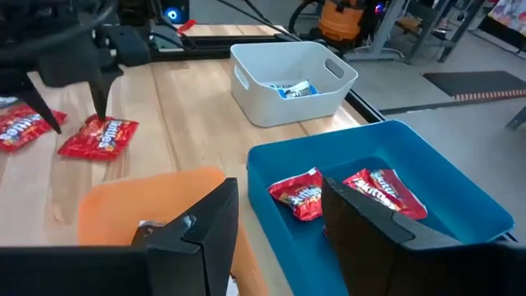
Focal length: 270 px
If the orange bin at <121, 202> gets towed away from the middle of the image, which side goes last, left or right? right
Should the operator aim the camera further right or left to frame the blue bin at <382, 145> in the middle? right
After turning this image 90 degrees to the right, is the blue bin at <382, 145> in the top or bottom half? bottom
